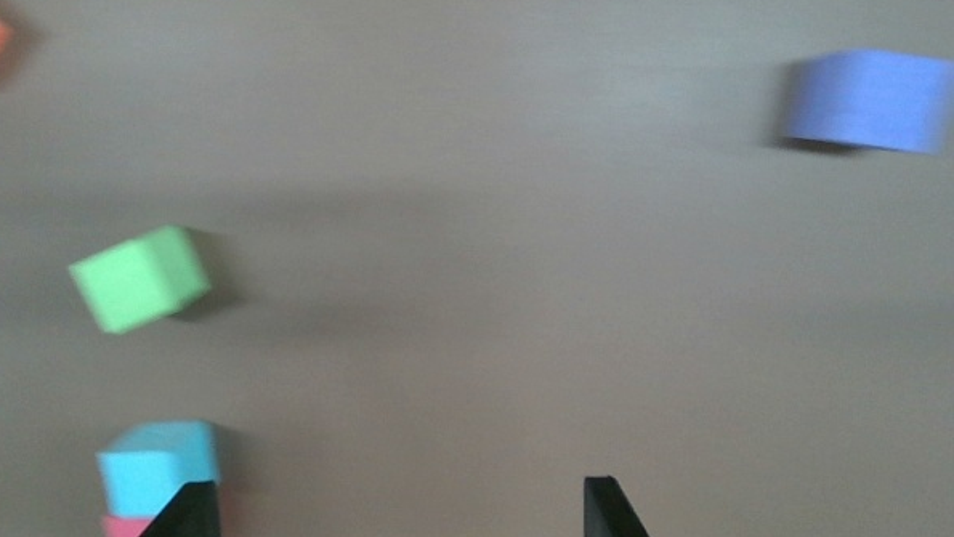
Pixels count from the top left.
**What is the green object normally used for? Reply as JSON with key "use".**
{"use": "stacking and building in play"}

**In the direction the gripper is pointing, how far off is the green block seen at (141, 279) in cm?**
Roughly 31.1 cm

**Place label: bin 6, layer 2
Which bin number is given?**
Bin 6

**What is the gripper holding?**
Nothing, its jaws are open

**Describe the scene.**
Several colored blocks sit spread out on a plain grayish-brown surface, seen from above. A green one and a light blue one are on the left, with a pink one partly visible below the light blue one, and a darker blue one is at the upper right. Two black gripper tips show at the bottom edge, and a bit of something orange-red shows at the upper left.

